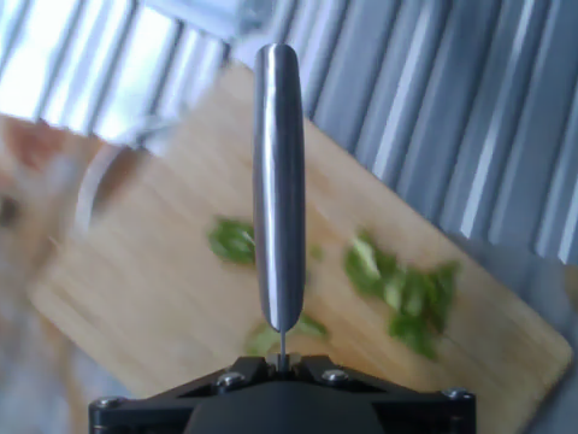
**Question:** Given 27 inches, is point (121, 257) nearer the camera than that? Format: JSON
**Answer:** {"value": true}

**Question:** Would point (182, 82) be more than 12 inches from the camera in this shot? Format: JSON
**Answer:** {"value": true}

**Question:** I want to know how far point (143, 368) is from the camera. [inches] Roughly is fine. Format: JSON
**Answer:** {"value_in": 16}

